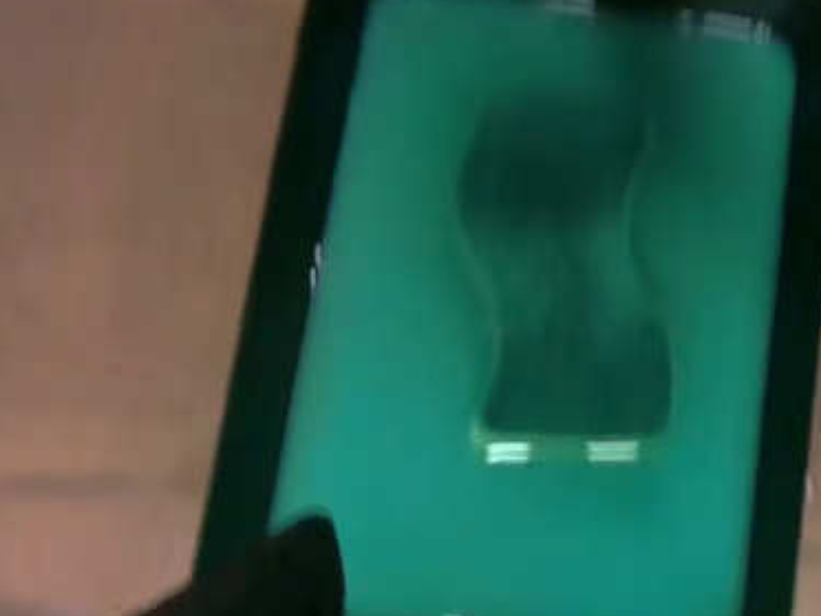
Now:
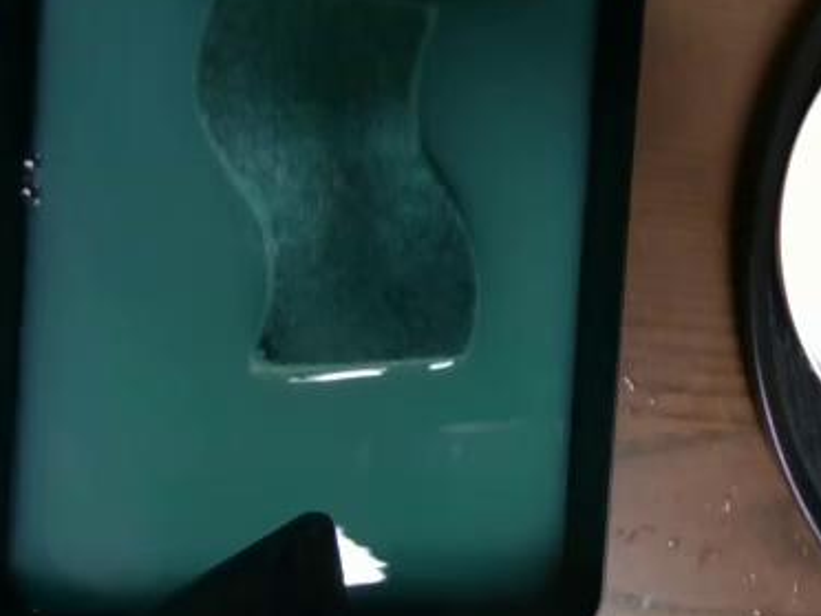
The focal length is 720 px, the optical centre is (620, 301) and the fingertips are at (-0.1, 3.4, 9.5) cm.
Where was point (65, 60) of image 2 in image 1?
[357, 165]
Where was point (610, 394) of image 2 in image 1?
[799, 486]
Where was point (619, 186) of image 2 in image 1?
[811, 290]
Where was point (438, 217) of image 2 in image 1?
[641, 313]
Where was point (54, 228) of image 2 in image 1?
[328, 304]
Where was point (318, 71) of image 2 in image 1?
[554, 180]
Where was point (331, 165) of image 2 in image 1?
[556, 262]
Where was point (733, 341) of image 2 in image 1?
out of view
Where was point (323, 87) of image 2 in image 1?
[555, 193]
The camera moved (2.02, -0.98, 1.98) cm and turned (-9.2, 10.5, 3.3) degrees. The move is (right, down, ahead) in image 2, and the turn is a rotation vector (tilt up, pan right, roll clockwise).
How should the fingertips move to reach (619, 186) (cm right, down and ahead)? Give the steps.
In image 1: (811, 290)
Lens distortion: small
Without the rotation = (811, 290) rotated by (9.2, -10.5, -3.3) degrees = (672, 168)
Parallax in x = 672 - 619 = 53 px
Pixels from centre = 672 - 620 = 52 px
Depth = (focal length * move right - pixels from centre * move ahead) / parallax = (720 * 2.02 - 52 * 1.98) / 53 = (1454.4 - 102.96) / 53 = 1351.44 / 53 = 25.5 cm
Right of the camera = (x - centre x) * depth / focal length = (619 - 620) * 25.5 / 720 = 0.0 cm
Down from the camera = (y - centre y) * depth / focal length = (186 - 301) * 25.5 / 720 = -4.1 cm
From the fingertips = (right, down, depth) - fingertips = (0.0, -4.1, 25.5) - (-0.1, 3.4, 9.5) = (0.1, -7.5, 16.0) cm
If I closed now, would that point be between the fingertips? no
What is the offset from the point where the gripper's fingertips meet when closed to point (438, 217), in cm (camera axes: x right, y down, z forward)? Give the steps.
In image 1: (641, 313)
Lens distortion: small
Without the rotation = (641, 313) rotated by (9.2, -10.5, -3.3) degrees = (505, 198)
Parallax in x = 505 - 438 = 67 px
Pixels from centre = 505 - 620 = -115 px
Depth = (focal length * move right - pixels from centre * move ahead) / parallax = (720 * 2.02 - (-115) * 1.98) / 67 = (1454.4 - (-227.7)) / 67 = 1682.1 / 67 = 25.1 cm
Right of the camera = (x - centre x) * depth / focal length = (438 - 620) * 25.1 / 720 = -6.3 cm
Down from the camera = (y - centre y) * depth / focal length = (217 - 301) * 25.1 / 720 = -2.9 cm
From the fingertips = (right, down, depth) - fingertips = (-6.3, -2.9, 25.1) - (-0.1, 3.4, 9.5) = (-6.2, -6.3, 15.6) cm
If I closed now, would that point be between the fingertips? no
